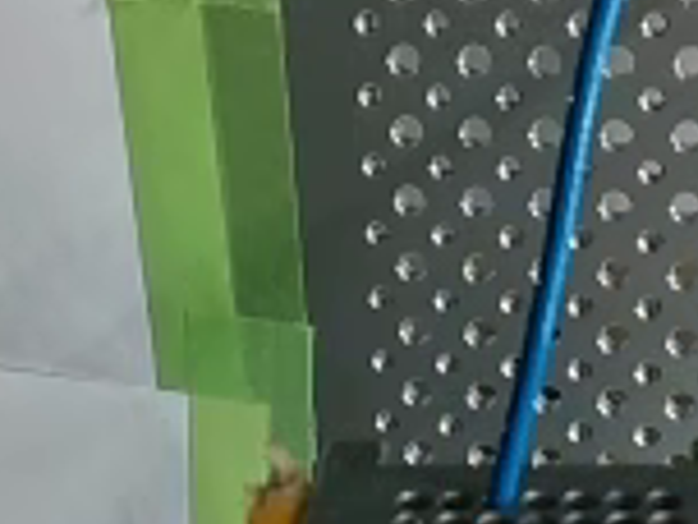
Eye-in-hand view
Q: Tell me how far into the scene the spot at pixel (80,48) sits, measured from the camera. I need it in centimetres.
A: 41.7 cm from the camera.
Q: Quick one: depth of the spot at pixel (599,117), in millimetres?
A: It's about 380 mm away.
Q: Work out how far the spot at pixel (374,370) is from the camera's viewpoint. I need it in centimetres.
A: About 42.0 cm from the camera.
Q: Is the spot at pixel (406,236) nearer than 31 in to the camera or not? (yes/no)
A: Yes.
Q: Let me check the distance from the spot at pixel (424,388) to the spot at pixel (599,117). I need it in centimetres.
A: It's about 9.9 cm.
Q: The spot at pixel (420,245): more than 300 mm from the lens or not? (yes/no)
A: Yes.
